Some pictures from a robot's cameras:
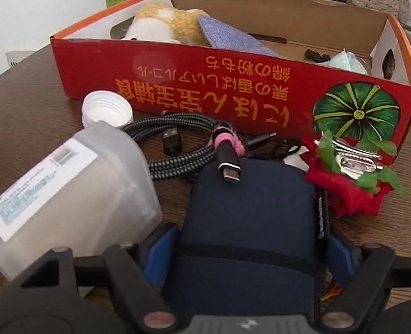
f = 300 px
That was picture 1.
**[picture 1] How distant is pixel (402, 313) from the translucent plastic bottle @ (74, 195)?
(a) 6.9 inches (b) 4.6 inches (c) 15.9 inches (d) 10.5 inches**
b

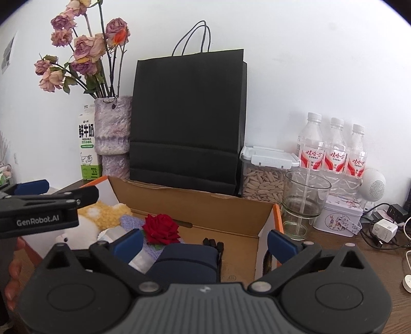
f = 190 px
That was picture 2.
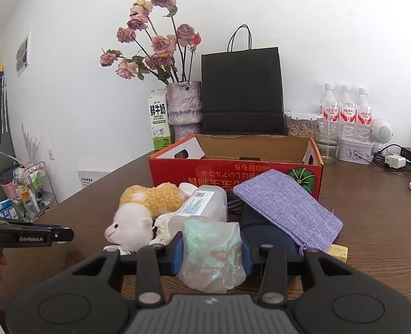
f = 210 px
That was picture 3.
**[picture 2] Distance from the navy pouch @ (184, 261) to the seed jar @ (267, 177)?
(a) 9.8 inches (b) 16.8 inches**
a

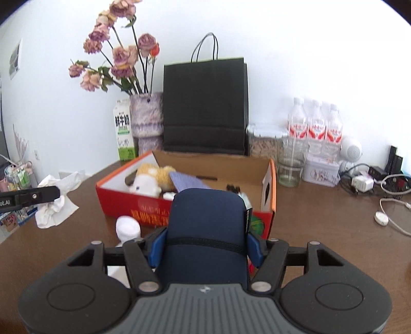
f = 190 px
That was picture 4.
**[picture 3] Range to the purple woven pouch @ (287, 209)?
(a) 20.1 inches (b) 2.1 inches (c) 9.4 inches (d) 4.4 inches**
c

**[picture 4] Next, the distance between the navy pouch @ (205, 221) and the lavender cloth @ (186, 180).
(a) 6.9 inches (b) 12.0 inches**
b

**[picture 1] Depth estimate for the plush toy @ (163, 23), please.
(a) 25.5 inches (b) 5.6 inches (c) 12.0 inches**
c

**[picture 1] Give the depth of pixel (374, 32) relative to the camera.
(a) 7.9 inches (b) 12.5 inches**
b

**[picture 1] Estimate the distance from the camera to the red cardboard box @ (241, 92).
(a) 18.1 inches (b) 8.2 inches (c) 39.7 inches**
b

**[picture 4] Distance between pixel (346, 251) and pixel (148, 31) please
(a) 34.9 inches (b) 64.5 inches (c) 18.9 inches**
a

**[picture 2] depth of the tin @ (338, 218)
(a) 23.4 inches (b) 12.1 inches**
b

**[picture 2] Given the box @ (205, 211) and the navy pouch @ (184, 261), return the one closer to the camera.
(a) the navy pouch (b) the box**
a

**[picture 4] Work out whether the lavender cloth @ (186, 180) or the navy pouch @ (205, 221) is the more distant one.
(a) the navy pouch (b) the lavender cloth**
b

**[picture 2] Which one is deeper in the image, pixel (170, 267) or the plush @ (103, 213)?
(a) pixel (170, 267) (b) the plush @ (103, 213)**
b

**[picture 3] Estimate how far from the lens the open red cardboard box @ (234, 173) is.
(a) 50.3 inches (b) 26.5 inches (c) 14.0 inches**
c

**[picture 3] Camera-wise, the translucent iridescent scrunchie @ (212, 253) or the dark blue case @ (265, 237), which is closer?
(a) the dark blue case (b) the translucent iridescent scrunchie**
b

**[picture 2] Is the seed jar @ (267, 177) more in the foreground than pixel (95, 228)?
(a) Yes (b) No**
b

